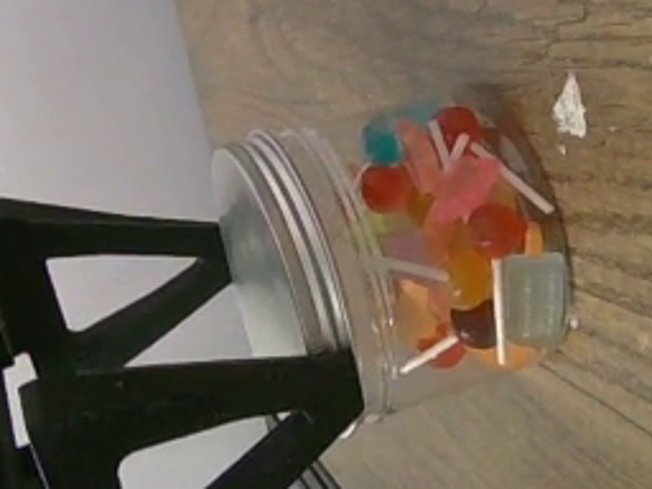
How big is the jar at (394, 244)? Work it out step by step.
Actual size ≈ 7.9 cm
Edges: (369, 112), (424, 397)
Apparent size = √((424 − 369)² + (397 − 112)²) = 290 px
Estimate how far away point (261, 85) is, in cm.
52.0
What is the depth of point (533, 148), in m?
0.251
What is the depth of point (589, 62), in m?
0.218
